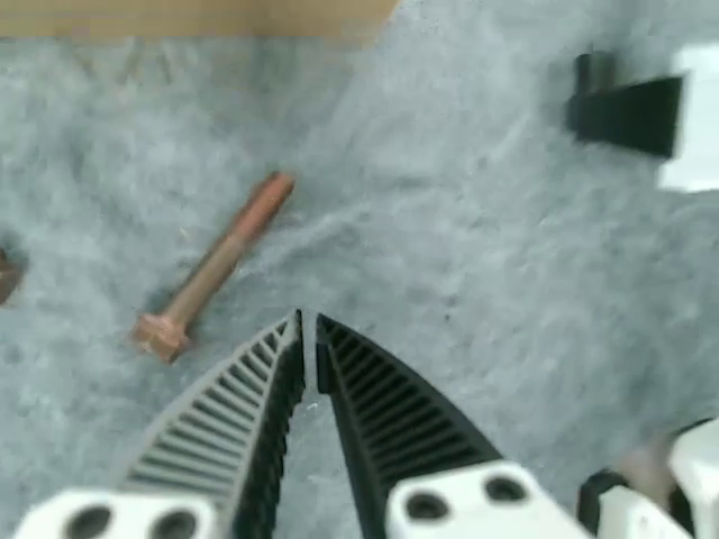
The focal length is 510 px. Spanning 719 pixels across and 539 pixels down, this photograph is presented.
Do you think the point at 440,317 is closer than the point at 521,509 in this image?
No

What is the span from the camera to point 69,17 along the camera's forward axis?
148 mm

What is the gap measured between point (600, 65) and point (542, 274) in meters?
0.084

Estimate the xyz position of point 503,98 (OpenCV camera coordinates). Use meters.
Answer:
(0.052, -0.063, 0.184)

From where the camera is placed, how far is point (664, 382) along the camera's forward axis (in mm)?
187

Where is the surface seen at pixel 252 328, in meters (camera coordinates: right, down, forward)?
(-0.034, 0.017, 0.159)

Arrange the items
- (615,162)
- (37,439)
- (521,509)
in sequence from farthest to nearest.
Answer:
(615,162), (37,439), (521,509)

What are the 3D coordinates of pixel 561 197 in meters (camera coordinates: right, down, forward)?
(0.073, -0.028, 0.185)

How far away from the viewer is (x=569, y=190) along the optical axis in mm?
186

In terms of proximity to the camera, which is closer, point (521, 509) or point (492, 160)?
point (521, 509)

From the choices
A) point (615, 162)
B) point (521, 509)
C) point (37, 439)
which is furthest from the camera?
point (615, 162)

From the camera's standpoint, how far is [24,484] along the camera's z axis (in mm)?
142

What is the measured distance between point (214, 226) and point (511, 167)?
4.14 inches

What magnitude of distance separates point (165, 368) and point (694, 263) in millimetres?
193

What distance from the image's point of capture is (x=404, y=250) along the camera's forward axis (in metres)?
0.171

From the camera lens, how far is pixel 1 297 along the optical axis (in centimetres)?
14.4

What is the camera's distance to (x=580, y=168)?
0.188m

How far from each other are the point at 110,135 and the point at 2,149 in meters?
0.031

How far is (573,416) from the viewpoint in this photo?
0.586 ft

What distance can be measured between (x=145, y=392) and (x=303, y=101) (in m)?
0.105

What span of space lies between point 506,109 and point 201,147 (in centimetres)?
10.7

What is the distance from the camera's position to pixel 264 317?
0.525 ft

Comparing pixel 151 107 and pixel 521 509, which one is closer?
pixel 521 509
